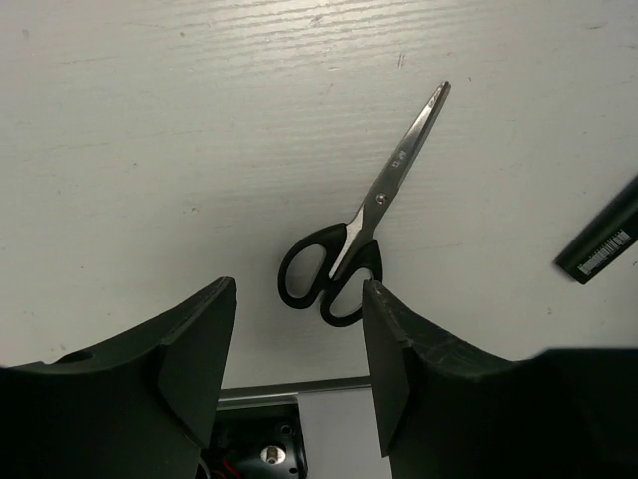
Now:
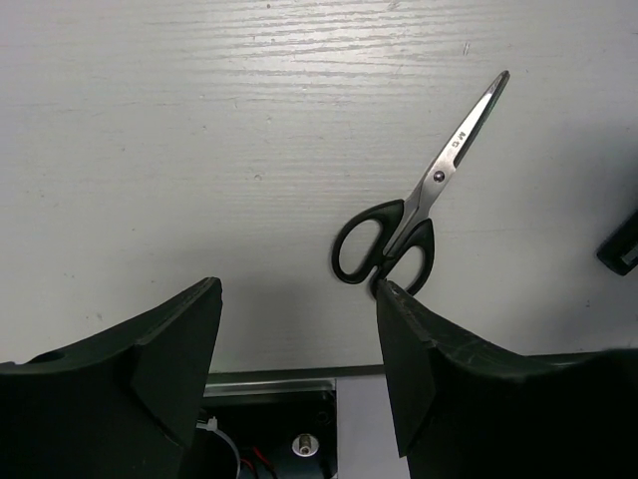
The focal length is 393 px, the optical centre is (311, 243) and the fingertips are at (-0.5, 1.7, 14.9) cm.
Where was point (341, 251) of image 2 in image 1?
[287, 277]
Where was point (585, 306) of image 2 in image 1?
[547, 314]
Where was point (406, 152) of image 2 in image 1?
[345, 173]
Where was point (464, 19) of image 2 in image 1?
[395, 29]
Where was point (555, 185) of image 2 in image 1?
[507, 197]
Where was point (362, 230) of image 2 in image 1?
[305, 255]
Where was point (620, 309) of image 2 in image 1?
[583, 316]
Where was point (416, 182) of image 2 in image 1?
[358, 204]
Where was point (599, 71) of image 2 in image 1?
[549, 73]
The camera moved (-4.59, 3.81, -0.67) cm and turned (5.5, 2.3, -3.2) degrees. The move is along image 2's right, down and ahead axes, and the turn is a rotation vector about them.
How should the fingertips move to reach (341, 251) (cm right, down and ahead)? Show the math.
In image 1: (287, 277)
Lens distortion: small
Without the rotation = (287, 277) rotated by (-5.5, -2.3, 3.2) degrees = (268, 314)
Shift in x = 268 - 341 = -73 px
Pixels from centre = 268 - 311 = -43 px
Depth = (focal length × move right - pixels from centre × move ahead) / shift = (393 × (-4.59) - (-43) × (-0.67)) / (-73) = (-1803.87 - 28.81) / (-73) = -1832.68 / (-73) = 25.1 cm
Right of the camera = (x - centre x) × depth / focal length = (341 - 311) × 25.1 / 393 = 1.9 cm
Down from the camera = (y - centre y) × depth / focal length = (251 - 243) × 25.1 / 393 = 0.5 cm
From the fingertips = (right, down, depth) - fingertips = (1.9, 0.5, 25.1) - (-0.5, 1.7, 14.9) = (2.4, -1.2, 10.2) cm
Between the fingers? no
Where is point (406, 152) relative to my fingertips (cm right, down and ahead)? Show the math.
In image 1: (345, 173)
Lens distortion: small
Without the rotation = (345, 173) rotated by (-5.5, -2.3, 3.2) degrees = (332, 213)
Shift in x = 332 - 406 = -74 px
Pixels from centre = 332 - 311 = 21 px
Depth = (focal length × move right - pixels from centre × move ahead) / shift = (393 × (-4.59) - 21 × (-0.67)) / (-74) = (-1803.87 - (-14.07)) / (-74) = -1789.8 / (-74) = 24.2 cm
Right of the camera = (x - centre x) × depth / focal length = (406 - 311) × 24.2 / 393 = 5.8 cm
Down from the camera = (y - centre y) × depth / focal length = (152 - 243) × 24.2 / 393 = -5.6 cm
From the fingertips = (right, down, depth) - fingertips = (5.8, -5.6, 24.2) - (-0.5, 1.7, 14.9) = (6.3, -7.3, 9.3) cm
Between the fingers? no
